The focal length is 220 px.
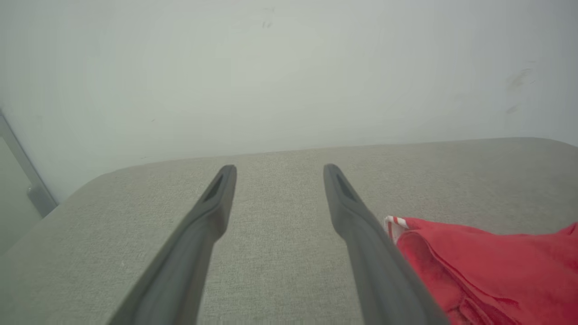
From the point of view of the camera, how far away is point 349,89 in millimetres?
592

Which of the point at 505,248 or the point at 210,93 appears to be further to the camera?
the point at 210,93

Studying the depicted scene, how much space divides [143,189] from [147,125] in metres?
0.292

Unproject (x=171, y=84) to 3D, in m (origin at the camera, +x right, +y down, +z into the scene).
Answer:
(-0.292, -0.174, 0.546)

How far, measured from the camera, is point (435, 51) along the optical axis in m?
0.570

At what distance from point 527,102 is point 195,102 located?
1005 millimetres

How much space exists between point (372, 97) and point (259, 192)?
1.452 feet

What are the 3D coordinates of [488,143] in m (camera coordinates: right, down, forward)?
(0.442, -0.024, 0.474)

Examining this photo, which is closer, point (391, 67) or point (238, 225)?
point (238, 225)

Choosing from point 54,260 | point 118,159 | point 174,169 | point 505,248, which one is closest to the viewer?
point 505,248

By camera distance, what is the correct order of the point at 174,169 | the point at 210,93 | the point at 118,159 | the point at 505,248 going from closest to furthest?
1. the point at 505,248
2. the point at 174,169
3. the point at 210,93
4. the point at 118,159

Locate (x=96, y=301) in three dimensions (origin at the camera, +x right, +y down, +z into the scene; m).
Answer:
(-0.186, 0.143, 0.201)

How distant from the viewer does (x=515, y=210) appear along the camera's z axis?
280 millimetres

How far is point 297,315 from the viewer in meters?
0.188

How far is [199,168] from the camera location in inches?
16.80

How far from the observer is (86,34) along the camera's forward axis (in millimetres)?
478

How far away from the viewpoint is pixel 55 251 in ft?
0.851

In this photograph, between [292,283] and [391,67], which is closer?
[292,283]

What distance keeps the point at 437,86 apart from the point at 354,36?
11.29 inches

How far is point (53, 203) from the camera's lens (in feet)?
2.187

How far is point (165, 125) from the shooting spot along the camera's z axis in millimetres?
591

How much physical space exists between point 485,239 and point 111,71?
74.6 cm

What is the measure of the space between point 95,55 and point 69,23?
0.080 metres
